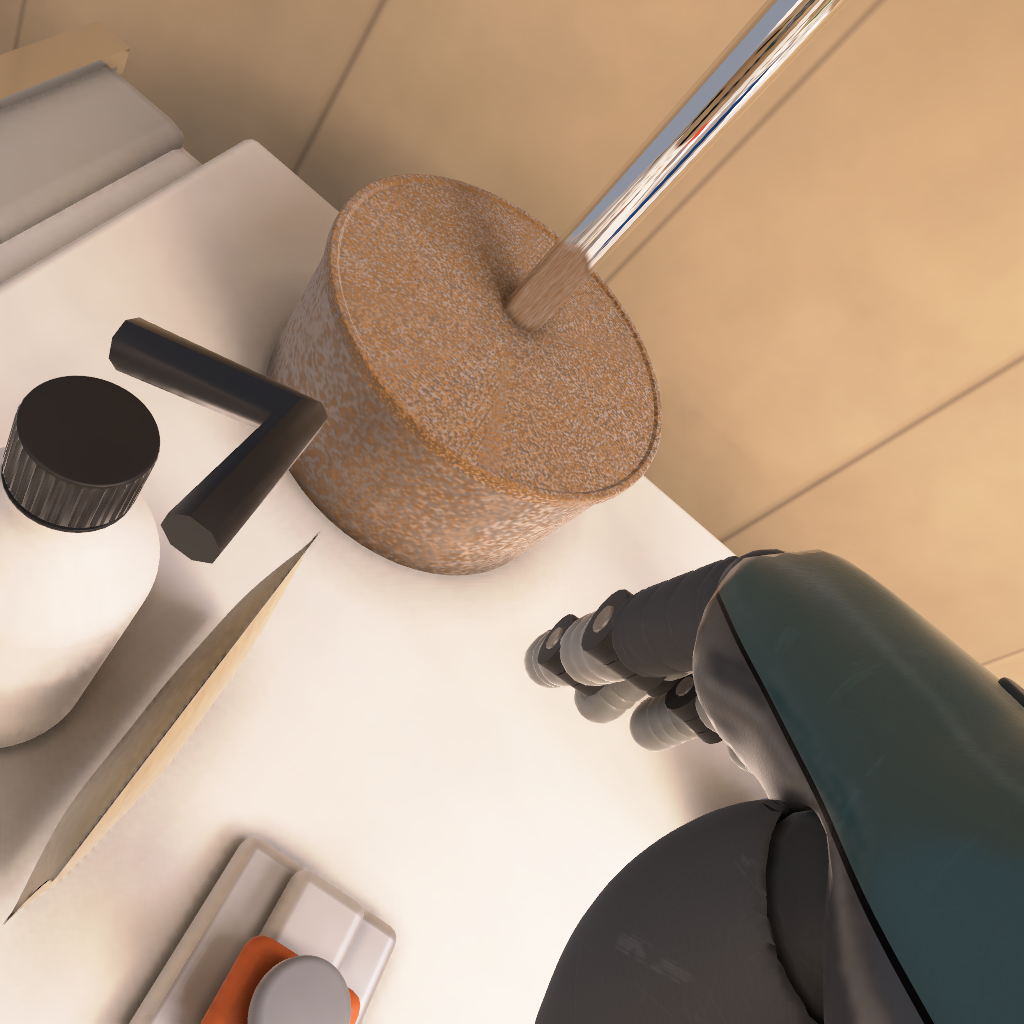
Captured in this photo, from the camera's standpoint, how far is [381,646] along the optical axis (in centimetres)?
55.4

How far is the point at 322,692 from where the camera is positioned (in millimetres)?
516

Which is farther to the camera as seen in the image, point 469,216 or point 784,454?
point 784,454

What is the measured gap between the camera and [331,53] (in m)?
0.77

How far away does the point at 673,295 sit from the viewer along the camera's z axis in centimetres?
80.5

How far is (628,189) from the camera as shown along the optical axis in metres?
0.50

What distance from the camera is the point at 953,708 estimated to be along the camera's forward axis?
0.09 metres

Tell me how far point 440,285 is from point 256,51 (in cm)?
41.1

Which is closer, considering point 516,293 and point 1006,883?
point 1006,883

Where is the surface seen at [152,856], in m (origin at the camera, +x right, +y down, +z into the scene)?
(-0.177, 0.169, 0.423)

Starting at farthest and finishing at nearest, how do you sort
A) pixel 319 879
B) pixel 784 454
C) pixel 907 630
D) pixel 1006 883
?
1. pixel 784 454
2. pixel 319 879
3. pixel 907 630
4. pixel 1006 883

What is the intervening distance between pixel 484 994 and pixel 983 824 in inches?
18.92

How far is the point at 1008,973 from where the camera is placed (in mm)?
66

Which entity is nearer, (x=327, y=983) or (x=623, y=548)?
(x=327, y=983)

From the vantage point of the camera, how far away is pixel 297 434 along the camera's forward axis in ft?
0.74

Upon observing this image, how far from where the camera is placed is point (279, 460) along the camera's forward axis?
220mm

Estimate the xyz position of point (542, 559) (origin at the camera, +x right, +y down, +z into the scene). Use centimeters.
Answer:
(2.4, 3.7, 67.5)

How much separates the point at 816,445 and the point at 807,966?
0.82 m

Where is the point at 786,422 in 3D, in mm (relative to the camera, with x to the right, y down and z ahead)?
(271, -88, 850)

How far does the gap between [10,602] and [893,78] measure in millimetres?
667

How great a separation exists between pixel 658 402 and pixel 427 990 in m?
0.41

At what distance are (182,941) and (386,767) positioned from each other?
0.15 meters

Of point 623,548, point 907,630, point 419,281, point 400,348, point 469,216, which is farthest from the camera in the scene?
point 623,548
